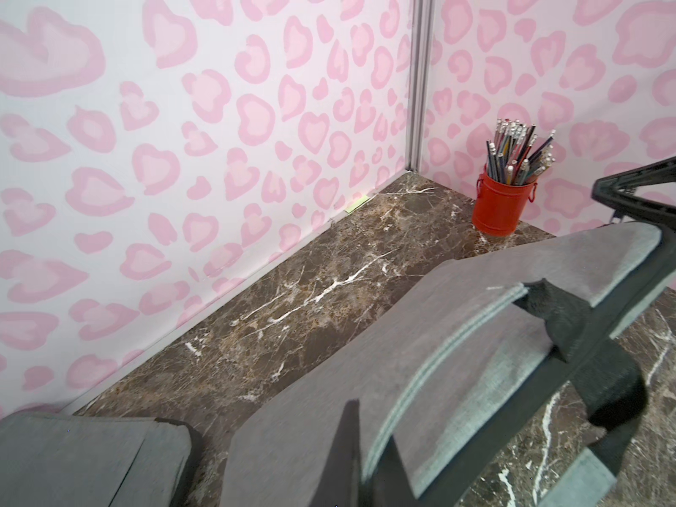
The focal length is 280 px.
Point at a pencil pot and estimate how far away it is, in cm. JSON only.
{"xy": [500, 205], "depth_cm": 54.6}
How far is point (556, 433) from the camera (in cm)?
35.8
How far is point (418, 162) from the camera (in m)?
0.801
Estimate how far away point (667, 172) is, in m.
0.229
